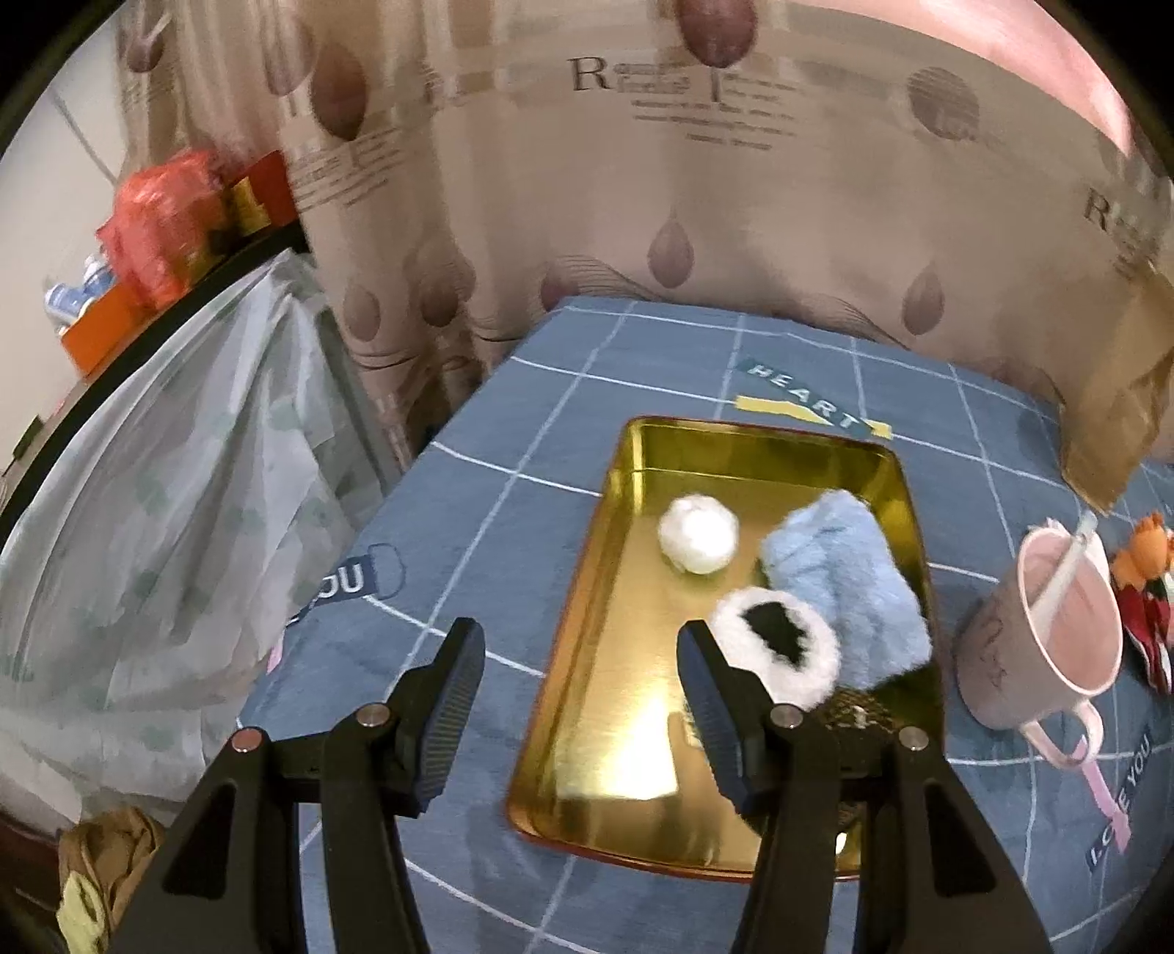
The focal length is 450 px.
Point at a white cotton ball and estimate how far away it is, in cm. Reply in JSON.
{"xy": [698, 531], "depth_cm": 23.4}
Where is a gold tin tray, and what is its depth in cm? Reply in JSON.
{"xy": [613, 780], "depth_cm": 18.2}
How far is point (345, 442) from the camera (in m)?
0.64
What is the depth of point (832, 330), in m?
0.41
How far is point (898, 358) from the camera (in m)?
0.37
